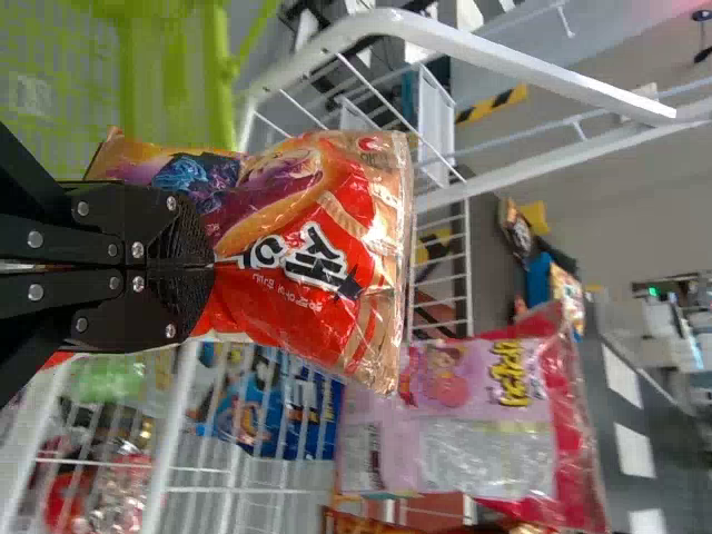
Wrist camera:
Which one is more in the foreground, pixel <539, 147> or pixel <510, 446>?
1: pixel <510, 446> 2: pixel <539, 147>
1

Who's closer to the camera, pixel <692, 180> or pixel <542, 417>?
1: pixel <542, 417> 2: pixel <692, 180>
1

Less than 0.7 metres from the camera: is that where pixel <625, 55> is?
1: No 2: Yes
1

How far away does pixel <279, 357> sit from the point where this was shot?
1: 0.10 metres 2: 0.47 metres 3: 0.22 metres 4: 1.01 metres
2

Looking at this photo, what's the depth of pixel <388, 62>?
1: 4.79 metres 2: 2.63 metres
2

